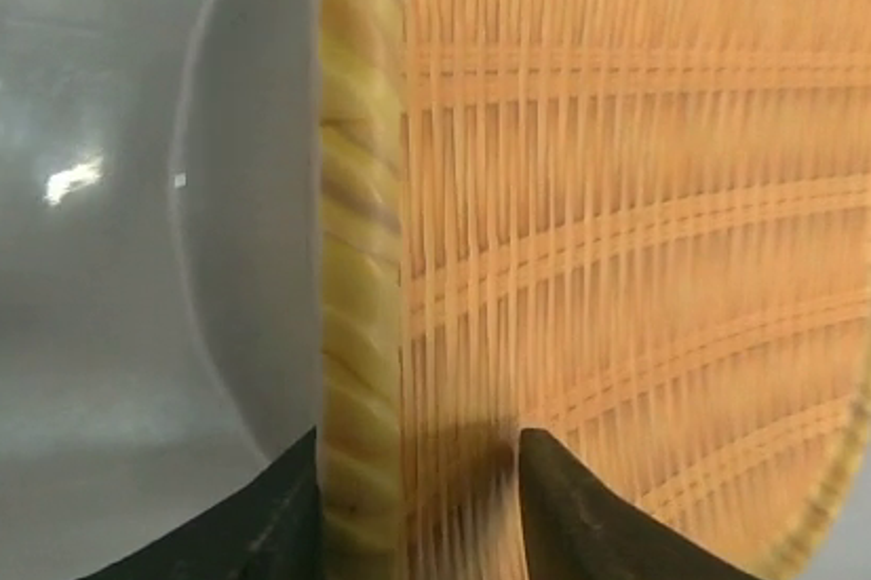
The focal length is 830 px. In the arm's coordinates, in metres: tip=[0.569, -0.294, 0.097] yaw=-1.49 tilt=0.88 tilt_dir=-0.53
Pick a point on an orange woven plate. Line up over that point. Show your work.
Orange woven plate: at (623, 95)
Going straight down, the gripper lands at: (433, 445)
Error right in the picture ≈ 0.045 m
Error up in the picture ≈ 0.064 m
Picture right, in the arm's axes = (cos(yaw), sin(yaw)) = (cos(-1.49), sin(-1.49)) = (0.081, -0.997)
Picture up, in the arm's axes = (-sin(yaw), cos(yaw)) = (0.997, 0.081)
Move = error right * picture right + error up * picture up = 0.045 * (0.081, -0.997) + 0.064 * (0.997, 0.081) = (0.067, -0.040) m
Goal = tip + move = (0.569, -0.294) + (0.067, -0.040) = (0.636, -0.334) m
Distance to move = sqrt(0.067^2 + (-0.040)^2) = 0.078 m
Lined up before moving (within 0.02 m)? 0.078 >= 0.02, so no
